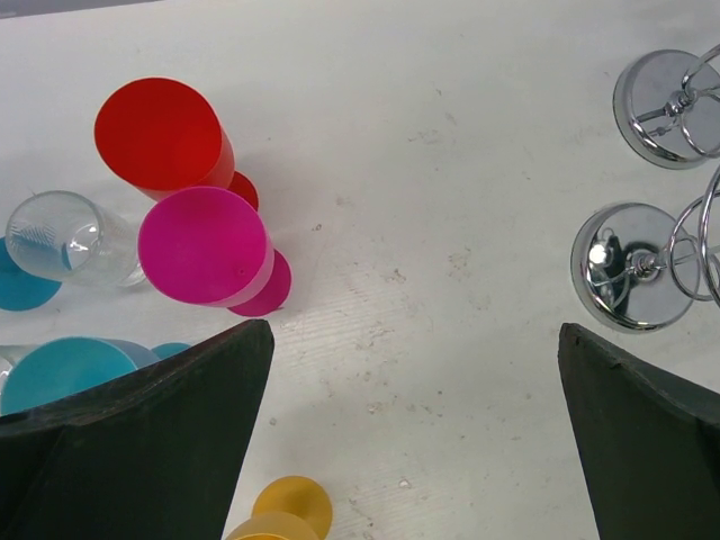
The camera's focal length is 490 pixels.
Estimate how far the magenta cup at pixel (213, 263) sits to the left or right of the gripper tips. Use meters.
Left 0.145 meters
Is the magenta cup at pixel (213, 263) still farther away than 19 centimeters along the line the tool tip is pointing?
No
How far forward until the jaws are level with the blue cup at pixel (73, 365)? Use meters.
About 0.068 meters
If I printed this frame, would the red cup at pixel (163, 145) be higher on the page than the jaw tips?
Yes
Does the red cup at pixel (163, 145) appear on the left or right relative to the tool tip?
Left
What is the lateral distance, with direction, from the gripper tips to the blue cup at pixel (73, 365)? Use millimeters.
Left 226 millimeters
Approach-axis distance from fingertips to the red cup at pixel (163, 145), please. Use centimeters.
About 20.3 centimeters
